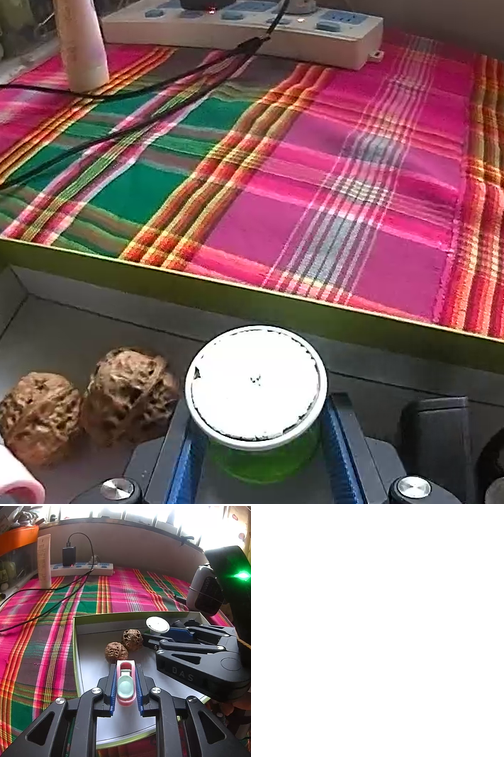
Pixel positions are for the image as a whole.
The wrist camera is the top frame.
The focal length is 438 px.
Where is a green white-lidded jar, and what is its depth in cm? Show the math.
Position in the image: (260, 402)
Edges: (203, 431), (325, 369)
Size in pixels = √((325 - 203)² + (431 - 369)²) = 137 px
Physical size ≈ 3.2 cm
Depth = focal length · physical size / size in pixels = 438 · 3.2 / 137 = 10.2 cm
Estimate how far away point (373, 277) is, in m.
0.165
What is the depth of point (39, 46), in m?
0.386
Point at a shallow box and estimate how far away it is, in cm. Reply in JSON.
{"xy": [149, 277], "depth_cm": 12.9}
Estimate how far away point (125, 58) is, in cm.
32.5
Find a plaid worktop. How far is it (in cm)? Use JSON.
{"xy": [369, 162], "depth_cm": 21.0}
